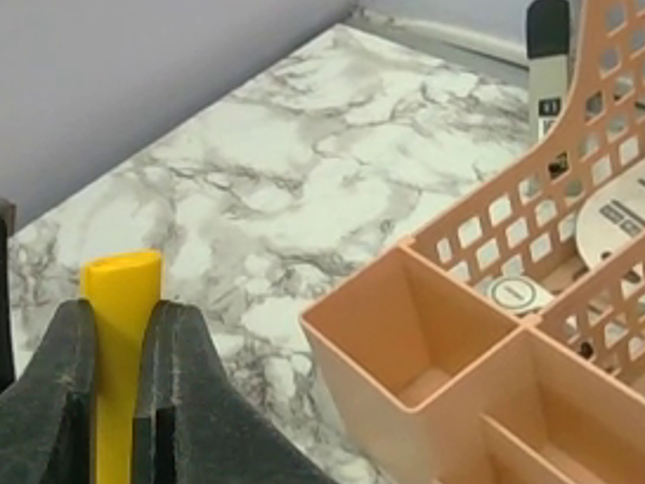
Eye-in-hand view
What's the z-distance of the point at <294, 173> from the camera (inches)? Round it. 27 in
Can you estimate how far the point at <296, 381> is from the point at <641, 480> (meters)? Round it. 0.20 m
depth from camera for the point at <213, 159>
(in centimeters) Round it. 72 cm
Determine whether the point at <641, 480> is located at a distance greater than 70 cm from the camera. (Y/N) N
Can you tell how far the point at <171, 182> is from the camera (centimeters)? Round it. 72 cm
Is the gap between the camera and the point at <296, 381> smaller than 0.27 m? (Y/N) N
